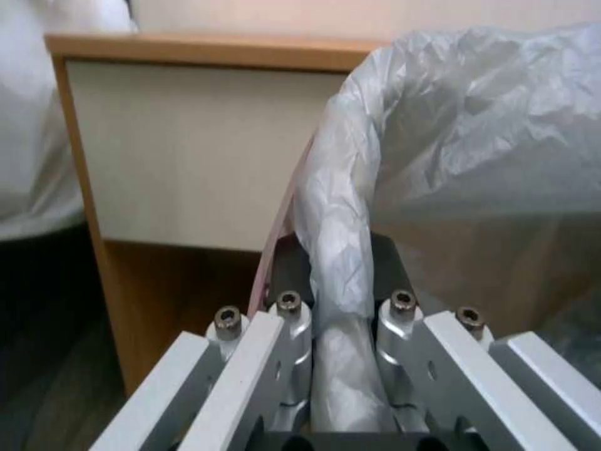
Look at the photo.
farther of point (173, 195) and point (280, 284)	point (173, 195)
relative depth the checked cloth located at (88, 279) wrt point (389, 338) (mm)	Checked cloth not found
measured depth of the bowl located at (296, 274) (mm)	Bowl not visible
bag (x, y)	(476, 125)
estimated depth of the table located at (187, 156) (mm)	309
